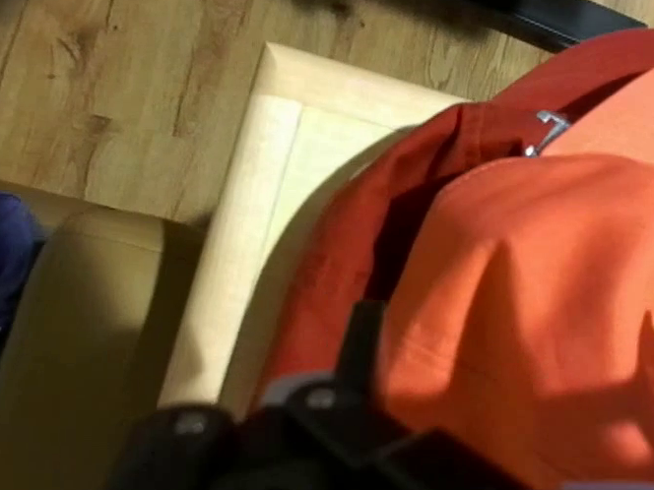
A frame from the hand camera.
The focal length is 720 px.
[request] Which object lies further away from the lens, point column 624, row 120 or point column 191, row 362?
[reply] Point column 191, row 362
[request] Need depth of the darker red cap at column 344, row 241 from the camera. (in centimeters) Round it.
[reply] 26 cm
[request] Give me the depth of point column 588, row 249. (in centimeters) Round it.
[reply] 19 cm
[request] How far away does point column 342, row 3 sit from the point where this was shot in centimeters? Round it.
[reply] 110 cm
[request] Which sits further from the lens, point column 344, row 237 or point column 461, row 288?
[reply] Point column 344, row 237
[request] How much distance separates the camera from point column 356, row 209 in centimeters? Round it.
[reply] 26 cm
